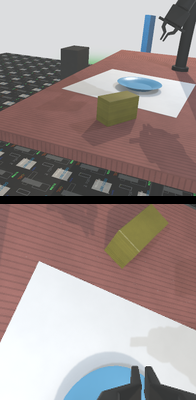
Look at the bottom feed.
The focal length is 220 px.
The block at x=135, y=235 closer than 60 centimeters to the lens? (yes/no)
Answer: yes
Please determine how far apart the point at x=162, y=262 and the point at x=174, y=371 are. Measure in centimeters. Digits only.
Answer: 22
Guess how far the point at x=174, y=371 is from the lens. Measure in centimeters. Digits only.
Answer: 39
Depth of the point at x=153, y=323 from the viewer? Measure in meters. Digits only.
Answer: 0.40
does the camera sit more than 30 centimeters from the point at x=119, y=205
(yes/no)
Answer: yes
